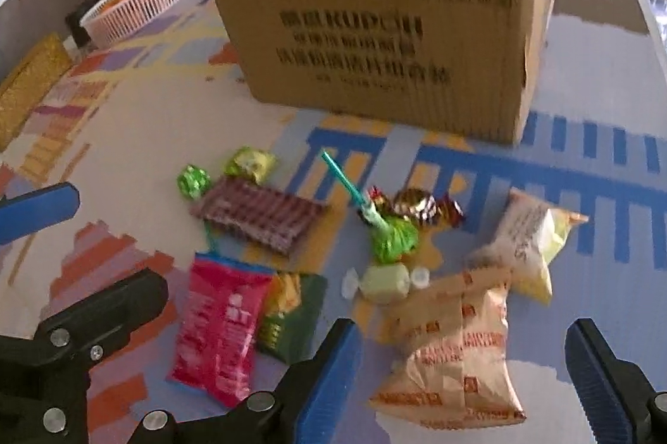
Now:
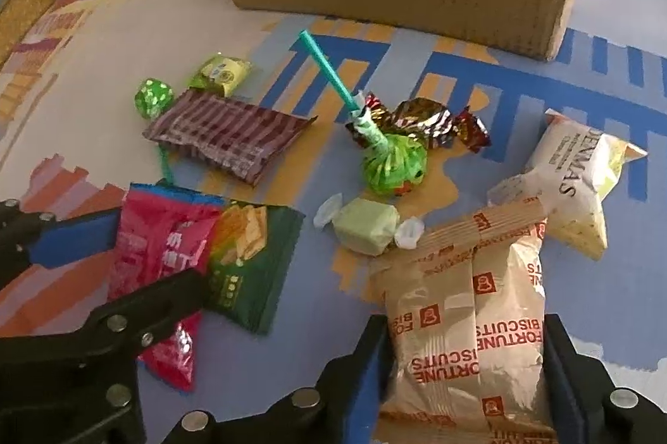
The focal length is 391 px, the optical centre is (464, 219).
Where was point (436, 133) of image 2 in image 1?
[425, 216]
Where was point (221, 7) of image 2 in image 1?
[242, 97]
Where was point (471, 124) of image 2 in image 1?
[451, 207]
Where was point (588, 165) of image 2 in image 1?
[535, 235]
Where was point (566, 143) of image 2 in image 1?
[521, 219]
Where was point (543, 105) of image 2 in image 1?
[509, 185]
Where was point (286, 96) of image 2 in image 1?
[307, 184]
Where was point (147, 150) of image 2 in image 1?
[192, 225]
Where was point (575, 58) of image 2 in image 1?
[538, 139]
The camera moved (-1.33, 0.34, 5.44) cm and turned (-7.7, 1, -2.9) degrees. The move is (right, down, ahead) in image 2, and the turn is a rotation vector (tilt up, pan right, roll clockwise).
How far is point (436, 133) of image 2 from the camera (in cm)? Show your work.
Same point in image 1: (425, 216)
Lens distortion: small
With the camera's turn undone = (425, 216) rotated by (7.7, -1, 2.9) degrees = (419, 161)
Disparity in y = 161 - 133 = 28 px
Pixels from centre = 161 - 219 = -58 px
Depth = (focal length * move down - pixels from centre * move ahead) / disparity = (391 * 0.34 - (-58) * 5.44) / 28 = (132.94 - (-315.52)) / 28 = 448.46 / 28 = 16.0 cm
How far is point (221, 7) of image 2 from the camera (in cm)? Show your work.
Same point in image 1: (242, 97)
Lens distortion: too large to triangulate
Estimated depth: about 22.6 cm
